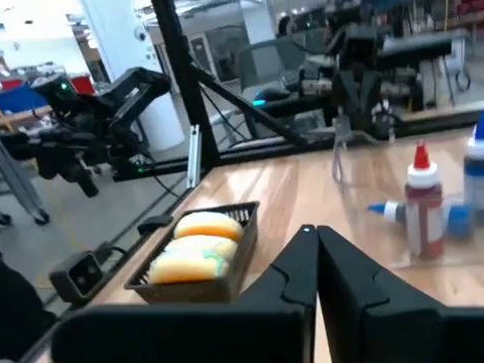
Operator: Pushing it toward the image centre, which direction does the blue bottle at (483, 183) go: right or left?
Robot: Left
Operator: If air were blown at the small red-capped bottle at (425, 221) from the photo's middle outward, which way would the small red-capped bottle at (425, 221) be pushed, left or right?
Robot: Right
